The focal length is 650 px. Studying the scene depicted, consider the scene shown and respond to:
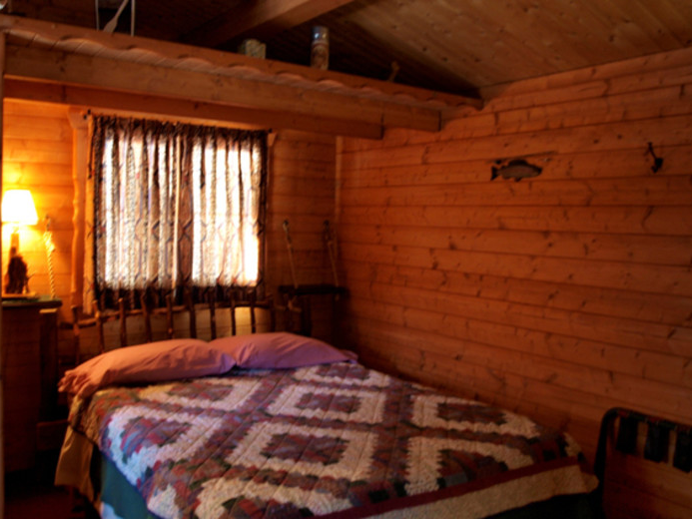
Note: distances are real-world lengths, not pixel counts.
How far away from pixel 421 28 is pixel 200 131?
172 cm

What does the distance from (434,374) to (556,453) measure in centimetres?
166

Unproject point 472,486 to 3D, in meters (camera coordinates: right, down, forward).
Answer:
(0.50, 0.89, 2.55)

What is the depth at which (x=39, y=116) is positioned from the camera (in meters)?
4.03

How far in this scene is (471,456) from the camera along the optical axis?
2672 mm

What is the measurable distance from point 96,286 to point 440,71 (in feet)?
8.60

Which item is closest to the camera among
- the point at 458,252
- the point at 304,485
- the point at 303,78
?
the point at 304,485

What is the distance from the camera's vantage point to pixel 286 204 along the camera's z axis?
513 cm

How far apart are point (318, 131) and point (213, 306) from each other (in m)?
1.48

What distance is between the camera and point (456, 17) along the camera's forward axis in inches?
138

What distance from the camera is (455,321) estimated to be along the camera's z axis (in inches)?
171

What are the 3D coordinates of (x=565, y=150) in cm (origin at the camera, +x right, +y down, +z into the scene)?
(124, -62, 367)

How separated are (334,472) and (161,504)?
0.64 metres

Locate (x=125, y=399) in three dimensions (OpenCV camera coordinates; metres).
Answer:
(-1.14, 0.72, 3.33)

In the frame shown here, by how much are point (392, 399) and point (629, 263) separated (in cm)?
142

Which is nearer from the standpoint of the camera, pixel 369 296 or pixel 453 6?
pixel 453 6

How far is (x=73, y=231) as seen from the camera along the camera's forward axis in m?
4.16

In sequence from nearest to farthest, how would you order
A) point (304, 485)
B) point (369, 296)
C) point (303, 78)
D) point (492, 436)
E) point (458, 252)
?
1. point (304, 485)
2. point (492, 436)
3. point (303, 78)
4. point (458, 252)
5. point (369, 296)

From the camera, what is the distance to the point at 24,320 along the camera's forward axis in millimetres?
3927

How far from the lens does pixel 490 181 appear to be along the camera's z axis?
4.12 m

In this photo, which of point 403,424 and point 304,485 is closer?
point 304,485

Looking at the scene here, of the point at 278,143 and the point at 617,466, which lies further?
the point at 278,143

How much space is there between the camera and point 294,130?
4.84 meters
